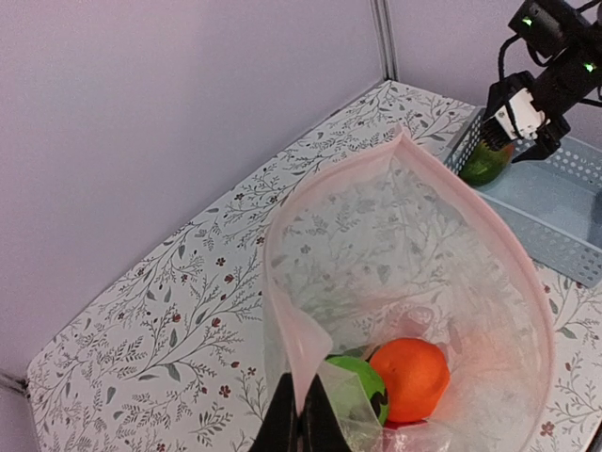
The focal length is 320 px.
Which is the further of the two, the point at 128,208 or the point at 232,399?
the point at 128,208

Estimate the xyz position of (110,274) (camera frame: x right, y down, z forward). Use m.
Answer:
(-0.363, 0.100, 0.543)

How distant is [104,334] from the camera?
475mm

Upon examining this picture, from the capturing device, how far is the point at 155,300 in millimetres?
496

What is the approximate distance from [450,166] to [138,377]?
1.849 feet

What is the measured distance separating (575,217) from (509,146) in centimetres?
15.9

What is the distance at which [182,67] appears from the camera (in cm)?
45.9

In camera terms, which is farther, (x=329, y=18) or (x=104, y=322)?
(x=329, y=18)

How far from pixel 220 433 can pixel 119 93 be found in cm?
50.0

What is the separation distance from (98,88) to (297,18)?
1.283ft

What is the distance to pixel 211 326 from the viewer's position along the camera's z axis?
0.439m

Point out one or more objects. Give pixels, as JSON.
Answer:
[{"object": "zipper", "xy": [268, 283]}, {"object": "striped green ball", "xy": [362, 381]}]

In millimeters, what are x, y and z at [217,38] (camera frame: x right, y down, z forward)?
(-136, -311, 470)

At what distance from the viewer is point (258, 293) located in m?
0.457

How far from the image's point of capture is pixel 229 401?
36.0 centimetres

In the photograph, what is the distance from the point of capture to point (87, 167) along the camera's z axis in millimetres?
432

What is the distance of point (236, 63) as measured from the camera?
51.7 cm

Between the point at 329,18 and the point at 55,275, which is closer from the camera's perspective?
the point at 55,275
